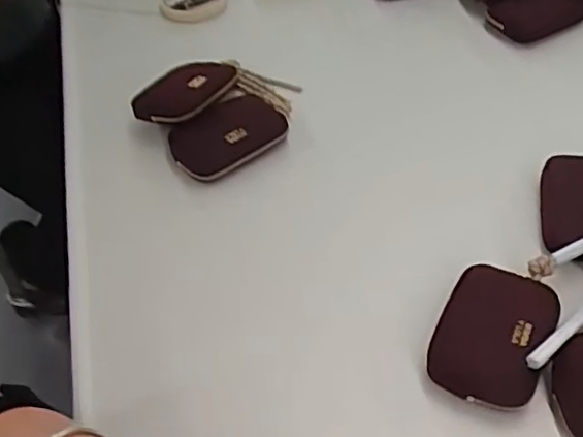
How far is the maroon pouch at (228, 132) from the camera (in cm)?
66.2
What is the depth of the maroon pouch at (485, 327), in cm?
50.0
